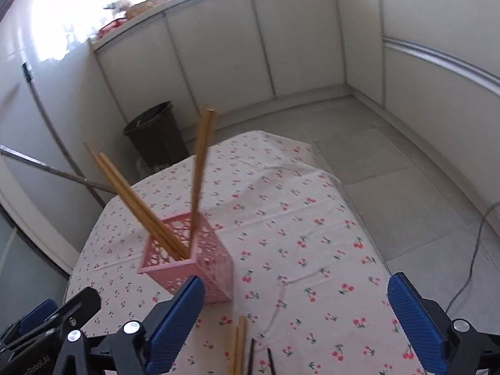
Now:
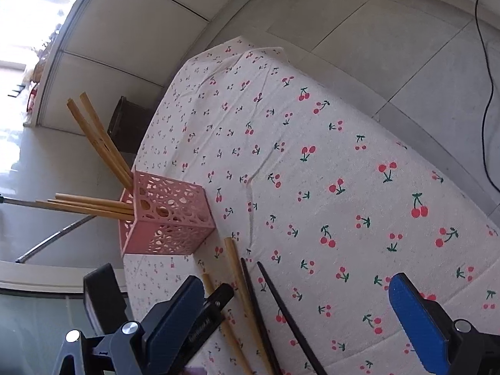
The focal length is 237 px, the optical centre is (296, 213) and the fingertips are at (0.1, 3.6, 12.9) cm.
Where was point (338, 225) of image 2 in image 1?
[350, 347]
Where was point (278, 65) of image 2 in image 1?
[344, 204]
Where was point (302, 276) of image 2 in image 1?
[306, 373]
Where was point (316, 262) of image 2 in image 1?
[322, 366]
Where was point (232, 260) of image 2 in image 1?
[239, 335]
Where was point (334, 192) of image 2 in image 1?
[355, 325]
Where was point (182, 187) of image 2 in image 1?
[221, 251]
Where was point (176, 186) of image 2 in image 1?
[219, 247]
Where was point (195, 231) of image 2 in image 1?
[216, 294]
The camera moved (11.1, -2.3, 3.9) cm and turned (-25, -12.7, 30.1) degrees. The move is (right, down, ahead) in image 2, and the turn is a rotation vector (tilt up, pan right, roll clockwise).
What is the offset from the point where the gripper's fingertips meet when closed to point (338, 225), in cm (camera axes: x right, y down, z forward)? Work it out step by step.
In image 1: (350, 347)
Lens distortion: too large to triangulate
Depth ≈ 18.4 cm
Right of the camera = (x - centre x) · depth / focal length = (338 - 296) · 18.4 / 237 = 3.3 cm
Down from the camera = (y - centre y) · depth / focal length = (225 - 213) · 18.4 / 237 = 0.9 cm
Offset = (right, down, depth) - fingertips = (3.3, 0.9, 18.4) - (0.1, 3.6, 12.9) = (3.2, -2.7, 5.5) cm
Is that point where the fingertips would close? no
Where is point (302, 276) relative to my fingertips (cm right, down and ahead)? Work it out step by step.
In image 1: (306, 373)
Lens distortion: too large to triangulate
Depth ≈ 19.8 cm
Right of the camera = (x - centre x) · depth / focal length = (302 - 296) · 19.8 / 237 = 0.5 cm
Down from the camera = (y - centre y) · depth / focal length = (276 - 213) · 19.8 / 237 = 5.3 cm
Offset = (right, down, depth) - fingertips = (0.5, 5.3, 19.8) - (0.1, 3.6, 12.9) = (0.4, 1.7, 6.9) cm
Is that point where the fingertips would close? no
